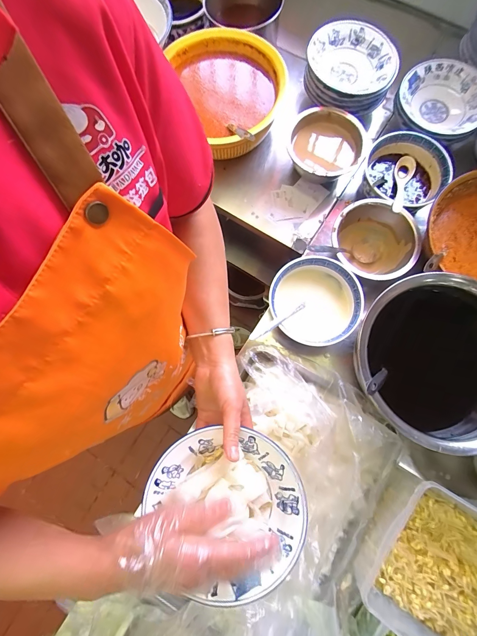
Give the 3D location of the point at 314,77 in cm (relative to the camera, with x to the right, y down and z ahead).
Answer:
(17.6, -56.1, 69.0)

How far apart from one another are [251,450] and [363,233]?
53.3 centimetres

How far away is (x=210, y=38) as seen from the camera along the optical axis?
68.2 cm

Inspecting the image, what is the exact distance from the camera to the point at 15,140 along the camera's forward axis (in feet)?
0.488

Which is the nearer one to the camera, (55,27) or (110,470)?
(55,27)

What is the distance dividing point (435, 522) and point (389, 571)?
121 mm

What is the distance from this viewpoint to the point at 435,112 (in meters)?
0.732

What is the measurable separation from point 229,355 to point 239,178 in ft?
1.739

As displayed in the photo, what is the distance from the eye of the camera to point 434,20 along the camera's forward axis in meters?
0.823

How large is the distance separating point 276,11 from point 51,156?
2.913 feet

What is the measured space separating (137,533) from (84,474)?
121.4 cm

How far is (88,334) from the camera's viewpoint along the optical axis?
20.7cm

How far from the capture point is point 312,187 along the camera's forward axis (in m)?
0.728

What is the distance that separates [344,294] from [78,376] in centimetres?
53.9

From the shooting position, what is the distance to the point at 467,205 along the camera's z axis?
639 millimetres

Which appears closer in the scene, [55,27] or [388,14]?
[55,27]

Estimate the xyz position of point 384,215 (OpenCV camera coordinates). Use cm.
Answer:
(31.9, -22.4, 64.3)

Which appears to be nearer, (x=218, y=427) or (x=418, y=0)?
(x=218, y=427)

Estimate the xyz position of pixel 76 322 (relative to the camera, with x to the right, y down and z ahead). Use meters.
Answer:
(-0.109, 0.003, 0.198)

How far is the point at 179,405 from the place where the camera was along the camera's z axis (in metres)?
1.312

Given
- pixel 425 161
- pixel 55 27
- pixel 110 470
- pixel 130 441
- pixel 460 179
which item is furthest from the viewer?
pixel 130 441

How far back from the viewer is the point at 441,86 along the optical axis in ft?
2.359

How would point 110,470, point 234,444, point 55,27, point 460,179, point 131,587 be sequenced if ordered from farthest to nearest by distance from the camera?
point 110,470 → point 460,179 → point 234,444 → point 131,587 → point 55,27
